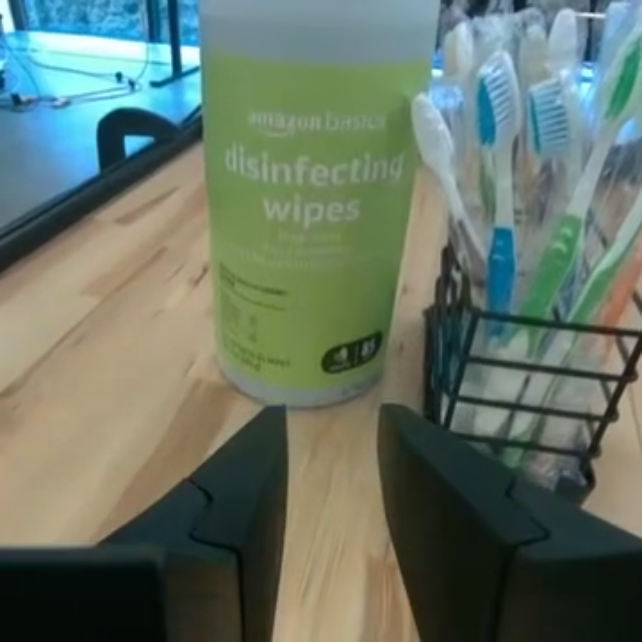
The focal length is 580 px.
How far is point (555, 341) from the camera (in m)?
0.236
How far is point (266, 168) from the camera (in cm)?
25.1
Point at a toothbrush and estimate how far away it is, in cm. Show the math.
Pixel: (430, 131)
Edges: (419, 95), (475, 264)
Size in the image = sqrt((475 - 419)**2 + (264 - 95)**2) = 178 px
True size ~ 7.4 cm
Depth = focal length * true size / size in the image = 580 * 7.4 / 178 = 24.1 cm
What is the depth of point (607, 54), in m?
0.200
